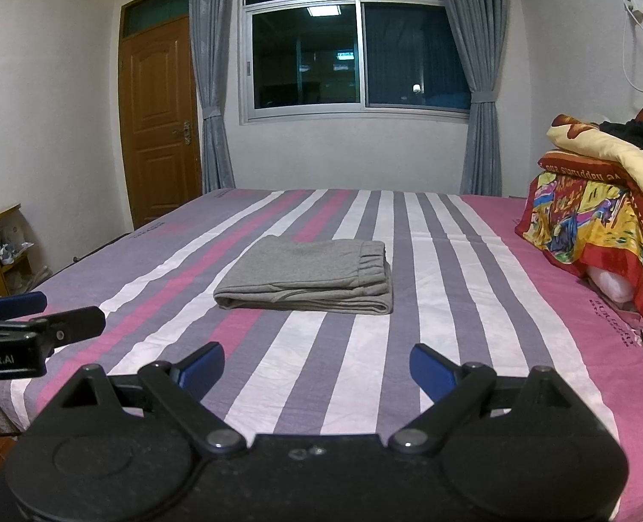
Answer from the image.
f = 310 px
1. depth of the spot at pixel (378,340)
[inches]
That's 16.6 inches.
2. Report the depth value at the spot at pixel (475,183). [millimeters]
About 1925 millimeters.
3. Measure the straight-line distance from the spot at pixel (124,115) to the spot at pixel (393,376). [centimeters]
Somewhere around 284.4 centimeters.
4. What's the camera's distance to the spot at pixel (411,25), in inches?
The depth is 66.8 inches.
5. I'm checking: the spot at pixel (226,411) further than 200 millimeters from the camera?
yep
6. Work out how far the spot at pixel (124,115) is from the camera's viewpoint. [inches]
Roughly 81.6 inches from the viewpoint.
